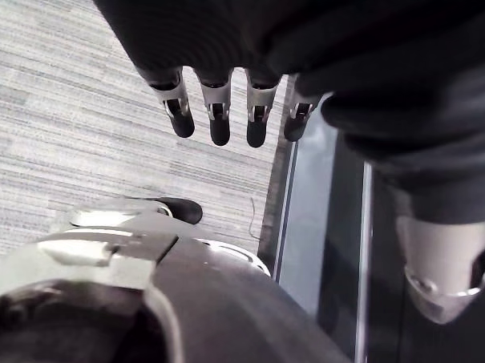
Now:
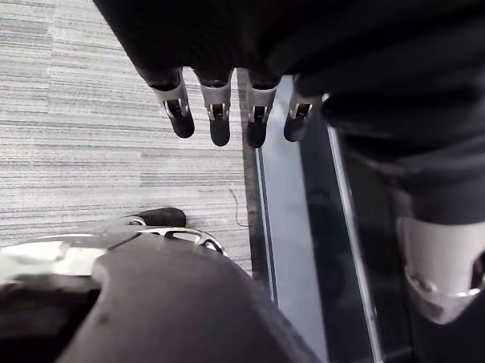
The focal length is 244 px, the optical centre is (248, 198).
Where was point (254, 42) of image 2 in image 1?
on the gripper
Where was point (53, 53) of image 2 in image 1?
hidden
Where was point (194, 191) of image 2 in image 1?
[216, 191]
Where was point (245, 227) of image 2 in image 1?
[256, 239]
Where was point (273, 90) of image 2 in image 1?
on the gripper
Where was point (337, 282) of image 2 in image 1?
[336, 321]
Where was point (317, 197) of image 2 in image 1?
[336, 230]
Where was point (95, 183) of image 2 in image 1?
[126, 159]
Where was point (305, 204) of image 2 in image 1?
[323, 234]
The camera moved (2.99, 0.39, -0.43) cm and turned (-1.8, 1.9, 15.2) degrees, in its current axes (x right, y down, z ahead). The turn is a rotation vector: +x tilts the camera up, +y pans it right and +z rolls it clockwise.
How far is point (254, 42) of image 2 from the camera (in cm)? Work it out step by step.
Match in image 1: it moves with the camera, so can't triangulate
Depth by eye ≈ 6.7 cm
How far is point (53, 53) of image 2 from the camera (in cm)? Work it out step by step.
Match in image 1: hidden, so can't triangulate
Depth by eye ≈ 54.9 cm
